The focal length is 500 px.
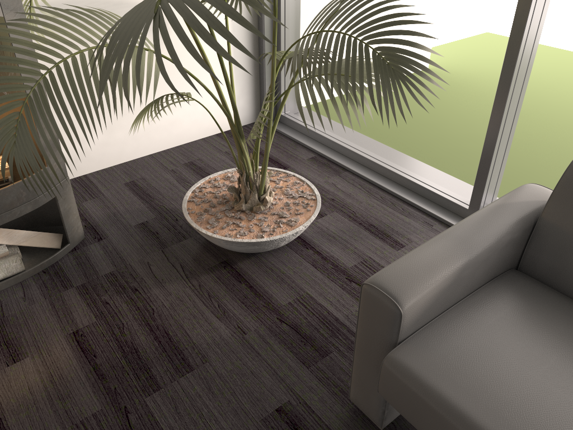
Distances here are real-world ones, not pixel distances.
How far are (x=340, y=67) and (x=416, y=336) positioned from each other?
0.78 meters

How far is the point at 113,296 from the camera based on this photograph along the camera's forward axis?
1.98 m

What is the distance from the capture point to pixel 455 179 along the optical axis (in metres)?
2.73

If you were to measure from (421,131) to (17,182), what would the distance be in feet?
7.91

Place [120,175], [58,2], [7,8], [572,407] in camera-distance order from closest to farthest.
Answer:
[572,407], [7,8], [58,2], [120,175]

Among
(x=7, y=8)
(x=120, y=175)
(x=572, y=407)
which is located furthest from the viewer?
(x=120, y=175)

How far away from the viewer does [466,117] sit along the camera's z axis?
350 cm

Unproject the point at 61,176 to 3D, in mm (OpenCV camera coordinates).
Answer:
(-946, -81, 2087)

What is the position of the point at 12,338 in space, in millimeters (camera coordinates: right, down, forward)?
(-994, 516, 1796)

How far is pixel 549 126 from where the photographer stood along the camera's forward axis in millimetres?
3373

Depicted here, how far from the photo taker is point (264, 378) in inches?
65.1

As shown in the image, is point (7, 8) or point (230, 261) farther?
point (230, 261)

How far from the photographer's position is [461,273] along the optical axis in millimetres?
1332

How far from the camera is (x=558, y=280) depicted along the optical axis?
148 cm

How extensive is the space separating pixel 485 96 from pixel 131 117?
265cm

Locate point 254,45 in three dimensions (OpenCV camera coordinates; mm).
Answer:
(-201, -958, 3153)

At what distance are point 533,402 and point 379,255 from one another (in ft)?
3.67

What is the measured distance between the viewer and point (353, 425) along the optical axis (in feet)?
4.96

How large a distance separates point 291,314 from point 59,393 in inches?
32.7

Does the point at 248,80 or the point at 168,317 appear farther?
the point at 248,80

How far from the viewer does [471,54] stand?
15.7 feet

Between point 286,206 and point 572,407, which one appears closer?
point 572,407

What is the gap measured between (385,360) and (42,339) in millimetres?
1268
